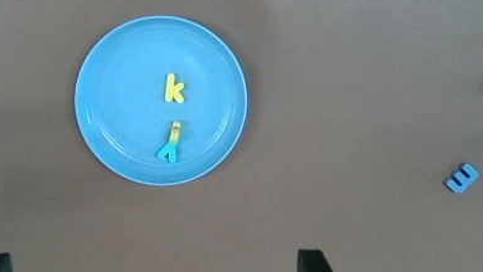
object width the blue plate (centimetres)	20
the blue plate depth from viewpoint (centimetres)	57
